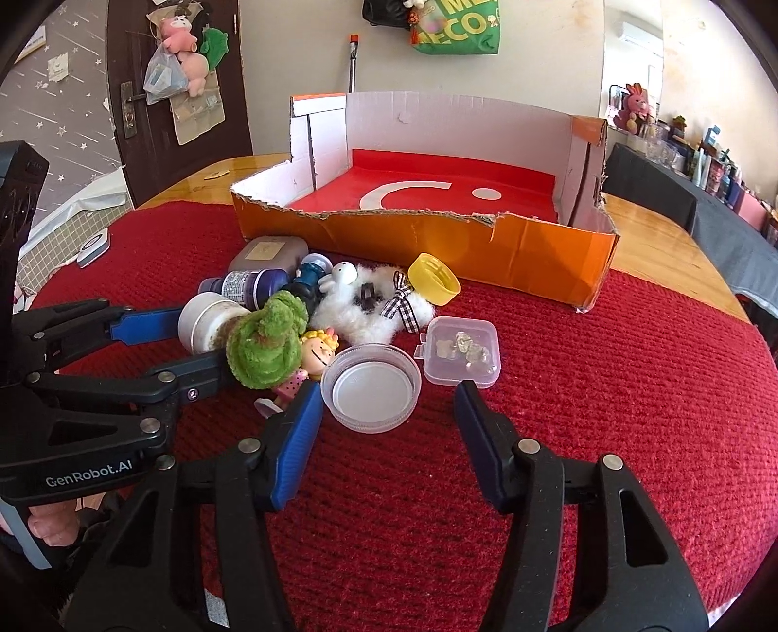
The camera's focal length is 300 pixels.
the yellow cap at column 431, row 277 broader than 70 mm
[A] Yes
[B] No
[B]
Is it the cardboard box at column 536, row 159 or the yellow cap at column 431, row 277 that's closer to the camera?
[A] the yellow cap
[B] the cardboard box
[A]
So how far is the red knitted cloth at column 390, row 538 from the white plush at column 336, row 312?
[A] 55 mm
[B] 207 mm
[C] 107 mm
[C]
